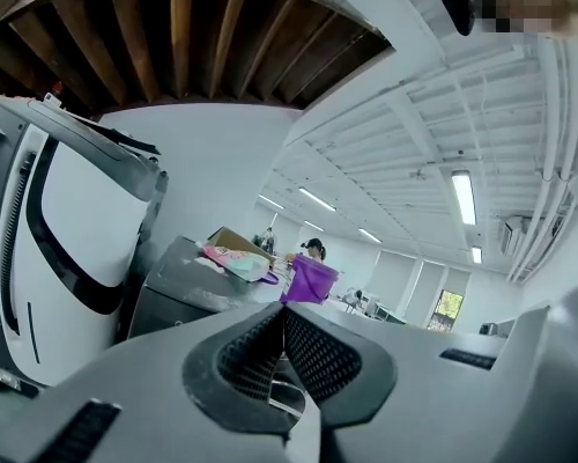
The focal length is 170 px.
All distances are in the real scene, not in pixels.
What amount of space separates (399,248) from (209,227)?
231.22 inches

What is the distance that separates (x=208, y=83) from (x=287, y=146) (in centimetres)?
158.6

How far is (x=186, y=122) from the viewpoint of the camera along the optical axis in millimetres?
1252

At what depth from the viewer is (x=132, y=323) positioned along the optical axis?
0.815 feet

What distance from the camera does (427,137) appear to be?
135.6 centimetres

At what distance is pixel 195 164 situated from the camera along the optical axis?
4.511ft

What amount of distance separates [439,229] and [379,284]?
317.9 centimetres

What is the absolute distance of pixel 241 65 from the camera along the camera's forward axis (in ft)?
3.159

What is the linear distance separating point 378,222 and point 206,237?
4.223 m

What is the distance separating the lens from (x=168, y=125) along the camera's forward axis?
3.872 ft

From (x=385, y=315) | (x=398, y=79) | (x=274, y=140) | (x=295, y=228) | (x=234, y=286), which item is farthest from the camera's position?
(x=295, y=228)

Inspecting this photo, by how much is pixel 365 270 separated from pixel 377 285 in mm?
660

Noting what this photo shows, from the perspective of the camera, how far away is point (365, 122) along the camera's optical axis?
1662 mm

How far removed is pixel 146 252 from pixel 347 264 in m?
6.294

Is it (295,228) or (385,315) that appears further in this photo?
(295,228)

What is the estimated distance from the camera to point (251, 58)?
2.890 feet

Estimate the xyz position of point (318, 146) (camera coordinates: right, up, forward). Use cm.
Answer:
(47.6, 132.8, 253.8)

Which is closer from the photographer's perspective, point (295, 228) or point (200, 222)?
point (200, 222)

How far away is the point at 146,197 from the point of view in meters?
0.456

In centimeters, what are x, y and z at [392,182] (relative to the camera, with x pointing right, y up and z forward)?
(167.2, 76.1, 253.0)

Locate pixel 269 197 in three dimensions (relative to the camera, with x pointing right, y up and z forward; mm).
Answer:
(-619, 1108, 5572)

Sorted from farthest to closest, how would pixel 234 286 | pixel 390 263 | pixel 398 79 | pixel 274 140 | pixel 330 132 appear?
pixel 390 263 > pixel 330 132 > pixel 274 140 > pixel 398 79 > pixel 234 286

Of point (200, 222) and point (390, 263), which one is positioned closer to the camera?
point (200, 222)
